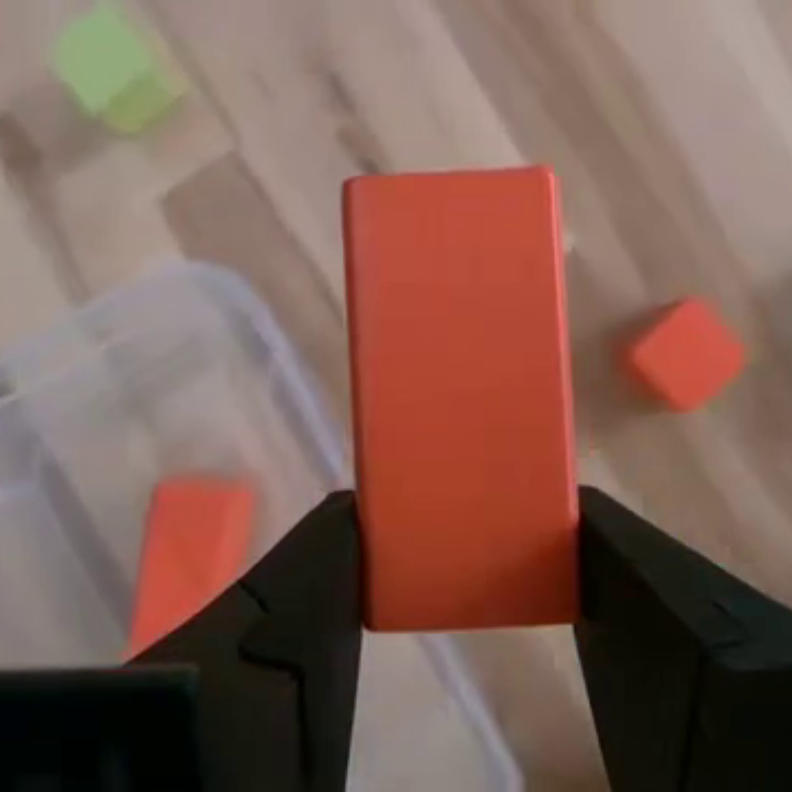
For a person standing opposite the camera and facing it, which side of the red-orange block near (x=683, y=359) is the red-orange bar near (x=454, y=249) on from their point of view, right or left? Return JSON.
=> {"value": "right"}
If a radar at the camera scanned the scene, which of the red-orange block near (x=683, y=359) or the red-orange bar near (x=454, y=249) would give the shorter echo delay? Return JSON.
=> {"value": "the red-orange bar"}
